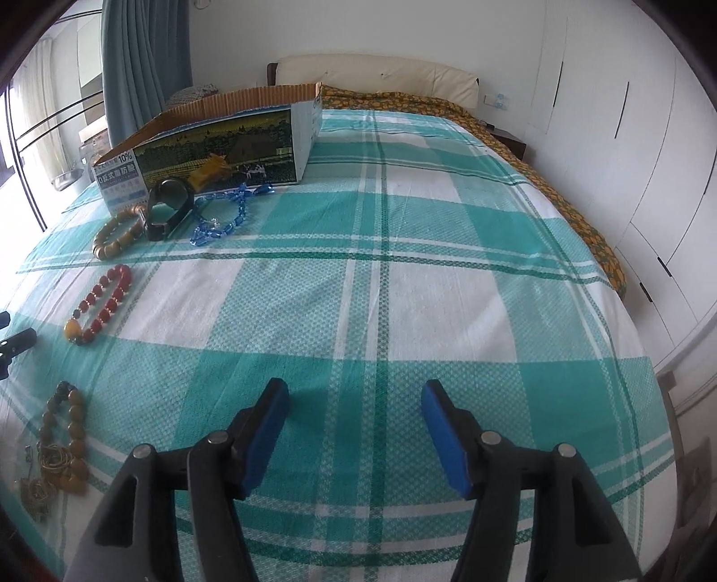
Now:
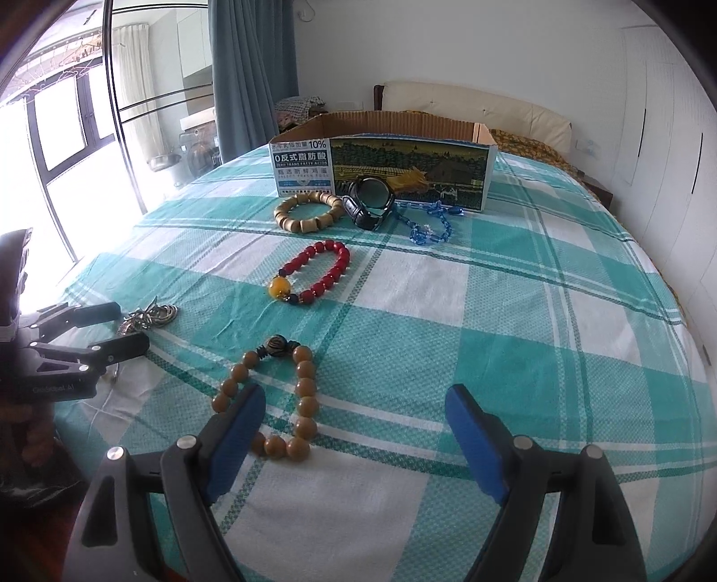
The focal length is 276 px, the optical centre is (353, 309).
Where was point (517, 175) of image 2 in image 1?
[379, 131]
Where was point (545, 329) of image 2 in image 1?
[322, 334]
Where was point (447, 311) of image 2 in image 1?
[195, 330]
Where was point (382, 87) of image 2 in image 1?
[276, 65]
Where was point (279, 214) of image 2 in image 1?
[96, 241]
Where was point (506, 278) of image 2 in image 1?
[288, 267]
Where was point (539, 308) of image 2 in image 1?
[325, 302]
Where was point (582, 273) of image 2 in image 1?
[425, 234]
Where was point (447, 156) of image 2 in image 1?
[243, 130]
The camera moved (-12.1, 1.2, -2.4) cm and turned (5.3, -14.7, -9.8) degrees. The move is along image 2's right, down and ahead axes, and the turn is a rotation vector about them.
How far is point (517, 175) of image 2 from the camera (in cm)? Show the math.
Match in image 1: (379, 131)
Lens distortion: too large to triangulate
Depth by eye ~ 41.7 cm
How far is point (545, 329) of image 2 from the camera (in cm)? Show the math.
Match in image 1: (322, 334)
Lens distortion: too large to triangulate
Depth by eye ~ 16.4 cm
